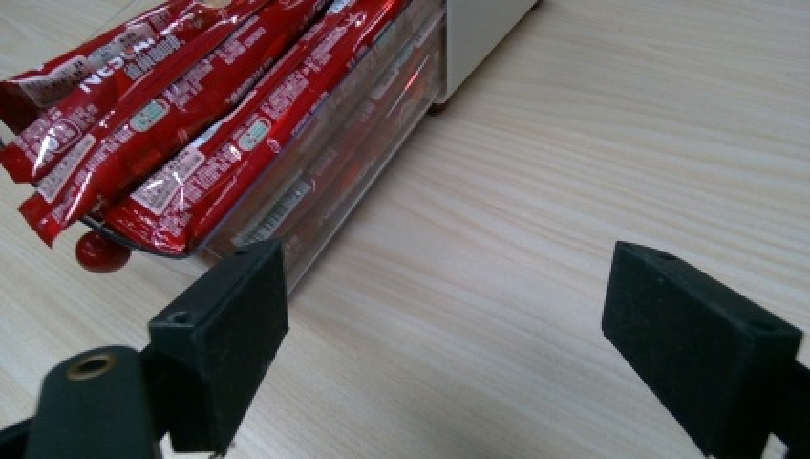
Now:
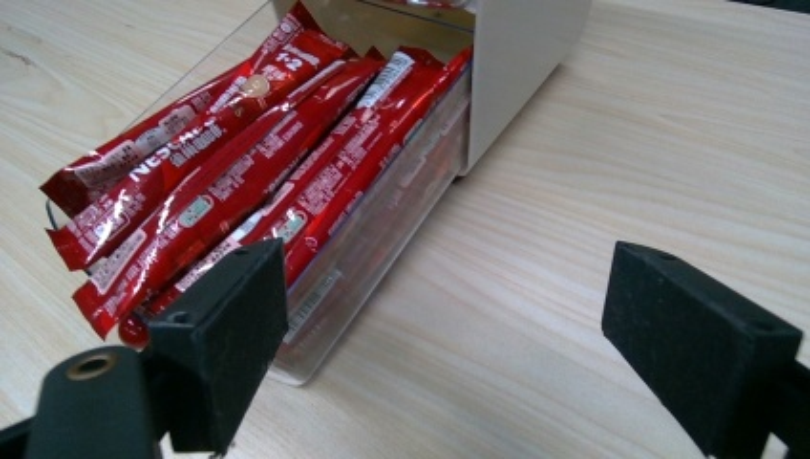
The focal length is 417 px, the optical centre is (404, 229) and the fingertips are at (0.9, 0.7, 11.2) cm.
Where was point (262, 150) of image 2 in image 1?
[222, 56]
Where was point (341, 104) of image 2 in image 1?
[307, 12]
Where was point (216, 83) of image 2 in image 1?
[177, 1]
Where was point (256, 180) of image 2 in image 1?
[217, 88]
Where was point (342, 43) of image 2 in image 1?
out of view
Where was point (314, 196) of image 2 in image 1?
[278, 102]
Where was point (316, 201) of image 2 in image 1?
[280, 108]
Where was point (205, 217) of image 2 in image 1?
[160, 122]
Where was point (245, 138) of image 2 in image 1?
[202, 43]
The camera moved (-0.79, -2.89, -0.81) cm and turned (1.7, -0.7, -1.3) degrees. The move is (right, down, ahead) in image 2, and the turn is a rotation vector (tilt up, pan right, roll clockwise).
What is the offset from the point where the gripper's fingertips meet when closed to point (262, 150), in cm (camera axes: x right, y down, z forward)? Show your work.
Same point in image 1: (222, 56)
Lens distortion: small
Corrected for the turn = (222, 56) rotated by (-1.7, 0.7, 1.3) degrees = (234, 67)
Parallax in y = 67 - 150 = -83 px
Pixels from centre = 67 - 229 = -162 px
Depth = (focal length × move down - pixels from centre × move ahead) / parallax = (417 × (-2.89) - (-162) × (-0.81)) / (-83) = (-1205.13 - 131.22) / (-83) = -1336.35 / (-83) = 16.1 cm
Right of the camera = (x - centre x) × depth / focal length = (262 - 404) × 16.1 / 417 = -5.5 cm
Down from the camera = (y - centre y) × depth / focal length = (150 - 229) × 16.1 / 417 = -3.1 cm
Offset = (right, down, depth) - fingertips = (-5.5, -3.1, 16.1) - (0.9, 0.7, 11.2) = (-6.4, -3.8, 4.9) cm
If I closed now, would that point be between the fingertips? no
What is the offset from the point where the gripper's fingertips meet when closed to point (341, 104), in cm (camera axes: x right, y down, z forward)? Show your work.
Same point in image 1: (307, 12)
Lens distortion: small
Corrected for the turn = (307, 12) rotated by (-1.7, 0.7, 1.3) degrees = (318, 26)
Parallax in y = 26 - 104 = -78 px
Pixels from centre = 26 - 229 = -203 px
Depth = (focal length × move down - pixels from centre × move ahead) / parallax = (417 × (-2.89) - (-203) × (-0.81)) / (-78) = (-1205.13 - 164.43) / (-78) = -1369.56 / (-78) = 17.6 cm
Right of the camera = (x - centre x) × depth / focal length = (341 - 404) × 17.6 / 417 = -2.7 cm
Down from the camera = (y - centre y) × depth / focal length = (104 - 229) × 17.6 / 417 = -5.3 cm
Offset = (right, down, depth) - fingertips = (-2.7, -5.3, 17.6) - (0.9, 0.7, 11.2) = (-3.6, -6.0, 6.4) cm
If I closed now, would that point be between the fingertips? no
